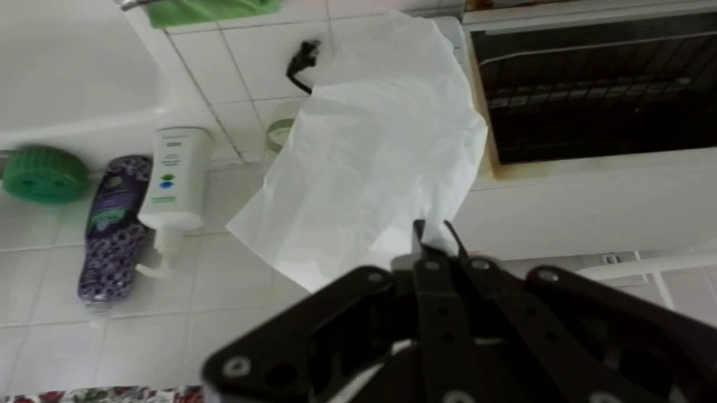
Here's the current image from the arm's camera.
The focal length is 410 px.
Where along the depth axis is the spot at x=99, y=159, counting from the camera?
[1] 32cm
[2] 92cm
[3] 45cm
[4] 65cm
4
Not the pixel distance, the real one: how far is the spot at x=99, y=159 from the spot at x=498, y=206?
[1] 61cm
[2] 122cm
1
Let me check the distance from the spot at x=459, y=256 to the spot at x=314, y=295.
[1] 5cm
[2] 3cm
1
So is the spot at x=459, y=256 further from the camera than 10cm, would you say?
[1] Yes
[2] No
1
